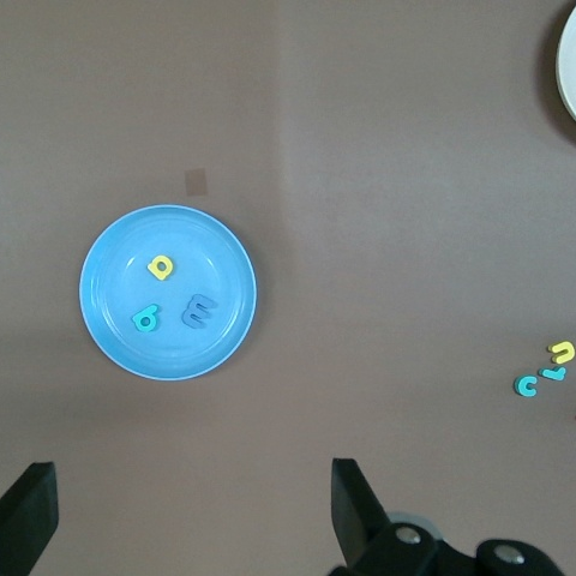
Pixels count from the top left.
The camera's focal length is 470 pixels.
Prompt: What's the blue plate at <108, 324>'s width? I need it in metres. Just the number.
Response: 0.20

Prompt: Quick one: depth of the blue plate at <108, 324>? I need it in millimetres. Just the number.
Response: 538

